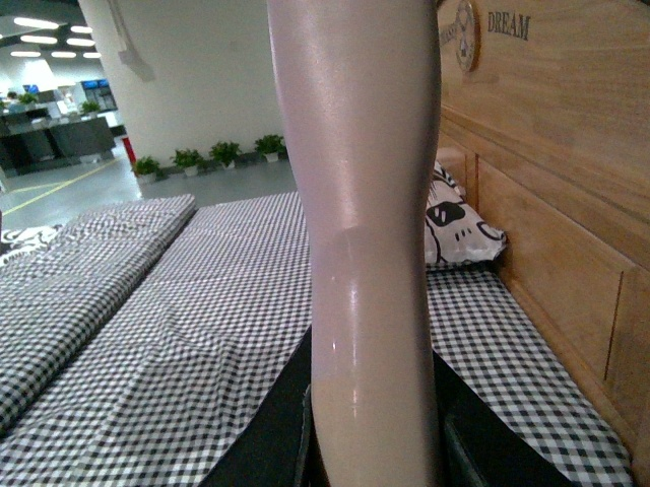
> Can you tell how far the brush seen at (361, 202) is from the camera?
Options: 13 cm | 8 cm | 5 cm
8 cm
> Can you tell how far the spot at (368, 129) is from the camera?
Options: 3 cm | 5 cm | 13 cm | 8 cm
8 cm
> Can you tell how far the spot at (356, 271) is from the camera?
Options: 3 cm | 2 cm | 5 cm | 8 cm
8 cm
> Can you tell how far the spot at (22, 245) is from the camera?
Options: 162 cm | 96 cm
162 cm
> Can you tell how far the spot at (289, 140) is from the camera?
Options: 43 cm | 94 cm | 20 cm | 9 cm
9 cm
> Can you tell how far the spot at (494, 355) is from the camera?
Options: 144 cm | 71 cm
71 cm
